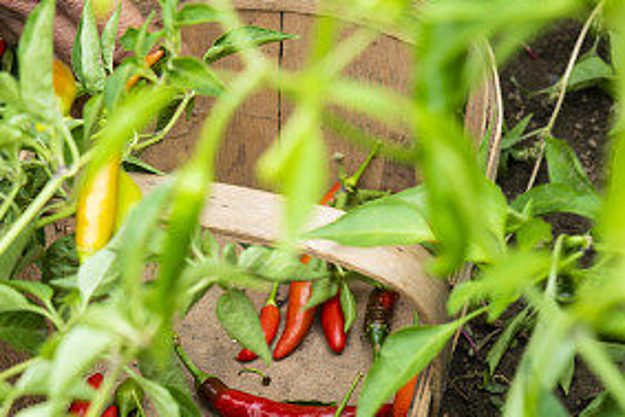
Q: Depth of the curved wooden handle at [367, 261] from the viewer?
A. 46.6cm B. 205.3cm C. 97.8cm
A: C. 97.8cm
